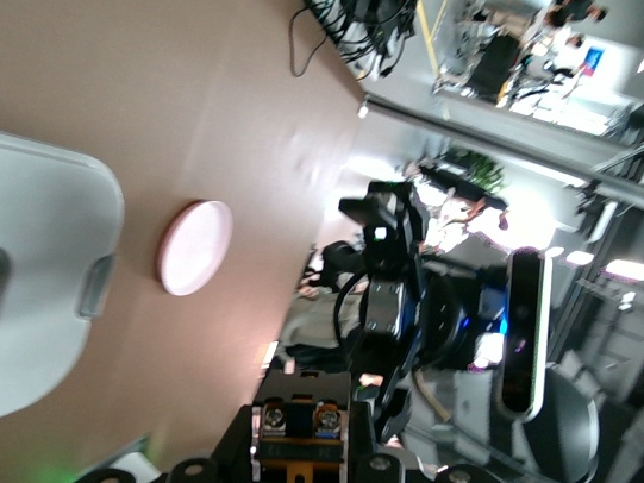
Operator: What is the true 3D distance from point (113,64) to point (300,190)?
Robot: approx. 29.0 inches
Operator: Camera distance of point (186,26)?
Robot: approx. 25.4 inches
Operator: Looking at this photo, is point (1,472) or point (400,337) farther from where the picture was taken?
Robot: point (1,472)
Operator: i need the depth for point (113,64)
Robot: approx. 22.1 inches
